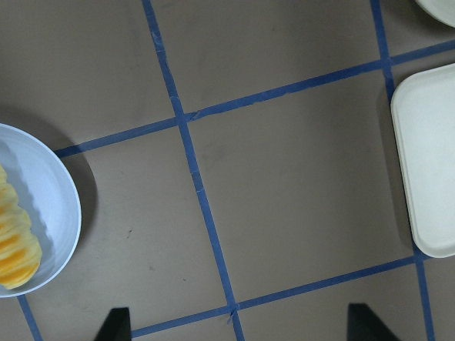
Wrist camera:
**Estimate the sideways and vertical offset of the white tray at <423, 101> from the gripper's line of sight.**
230mm right / 124mm up

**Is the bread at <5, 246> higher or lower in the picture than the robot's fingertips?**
higher

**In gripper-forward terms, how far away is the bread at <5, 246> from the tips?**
221mm

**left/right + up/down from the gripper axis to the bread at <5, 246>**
232mm left / 34mm down

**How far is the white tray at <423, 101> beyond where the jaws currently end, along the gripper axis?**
263mm

